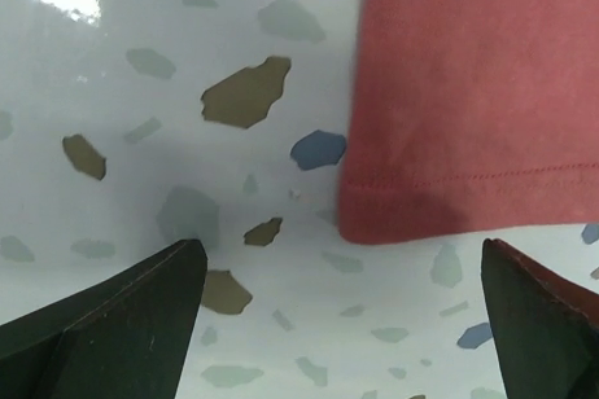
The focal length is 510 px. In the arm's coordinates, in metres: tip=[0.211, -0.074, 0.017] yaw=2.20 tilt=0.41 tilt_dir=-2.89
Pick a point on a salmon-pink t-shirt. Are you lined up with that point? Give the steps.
Salmon-pink t-shirt: pixel (565, 52)
Going straight down, the gripper lands at: (337, 232)
Offset right in the picture ≈ 0.065 m
Offset up in the picture ≈ 0.054 m
Picture right, in the arm's axes = (cos(yaw), sin(yaw)) = (cos(2.20), sin(2.20)) = (-0.589, 0.808)
Picture up, in the arm's axes = (-sin(yaw), cos(yaw)) = (-0.808, -0.589)
Move = offset right × picture right + offset up × picture up = 0.065 × (-0.589, 0.808) + 0.054 × (-0.808, -0.589) = (-0.082, 0.021) m
Goal = tip + move = (0.211, -0.074) + (-0.082, 0.021) = (0.129, -0.053) m
Distance to move = √((-0.082)² + 0.021²) = 0.085 m
Lined up (within 0.02 m)? 0.085 ≥ 0.02, so no
